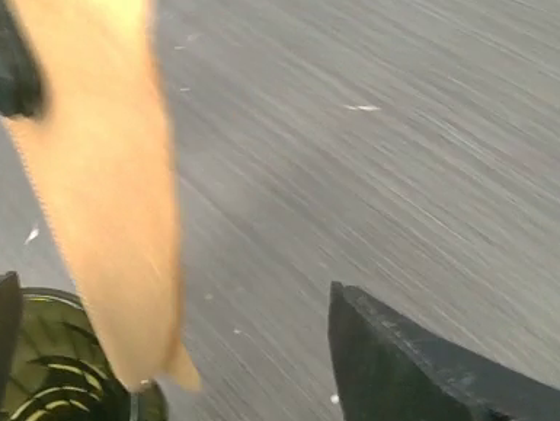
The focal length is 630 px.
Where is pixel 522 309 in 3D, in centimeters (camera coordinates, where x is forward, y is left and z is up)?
(43.0, -15.4, -6.4)

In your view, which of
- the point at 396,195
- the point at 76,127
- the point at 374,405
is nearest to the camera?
the point at 374,405

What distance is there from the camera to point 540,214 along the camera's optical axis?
46.5 centimetres

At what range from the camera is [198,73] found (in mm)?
582

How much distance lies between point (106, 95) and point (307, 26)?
18.94 inches

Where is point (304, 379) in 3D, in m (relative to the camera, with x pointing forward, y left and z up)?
(0.419, -0.015, -0.111)

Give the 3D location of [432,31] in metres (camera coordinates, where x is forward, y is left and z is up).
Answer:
(0.569, -0.129, 0.154)

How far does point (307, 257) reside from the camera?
46.7cm

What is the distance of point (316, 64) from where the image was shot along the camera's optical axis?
1.861ft

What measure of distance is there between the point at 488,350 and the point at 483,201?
0.363ft

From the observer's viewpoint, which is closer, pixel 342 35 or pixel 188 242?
pixel 188 242

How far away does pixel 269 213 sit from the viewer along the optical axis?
0.491 m

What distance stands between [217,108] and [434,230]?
213mm

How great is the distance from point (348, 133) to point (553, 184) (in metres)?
0.151

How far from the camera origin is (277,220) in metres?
0.487

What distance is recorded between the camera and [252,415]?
41.0cm

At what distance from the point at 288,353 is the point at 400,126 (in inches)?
8.10

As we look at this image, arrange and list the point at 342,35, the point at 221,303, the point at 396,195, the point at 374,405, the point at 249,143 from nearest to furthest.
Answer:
the point at 374,405
the point at 221,303
the point at 396,195
the point at 249,143
the point at 342,35

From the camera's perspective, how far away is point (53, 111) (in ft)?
0.462

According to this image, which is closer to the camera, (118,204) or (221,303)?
(118,204)

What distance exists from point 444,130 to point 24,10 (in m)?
0.417

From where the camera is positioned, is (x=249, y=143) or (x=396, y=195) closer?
(x=396, y=195)

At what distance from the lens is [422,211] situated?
0.476 m
